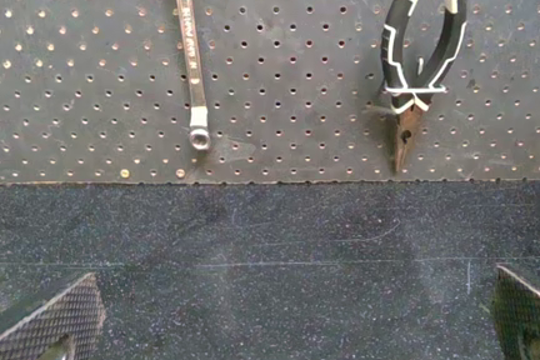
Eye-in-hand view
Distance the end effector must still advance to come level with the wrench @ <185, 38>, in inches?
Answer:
9.4 inches
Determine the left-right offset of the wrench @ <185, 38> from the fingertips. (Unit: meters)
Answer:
0.093 meters left
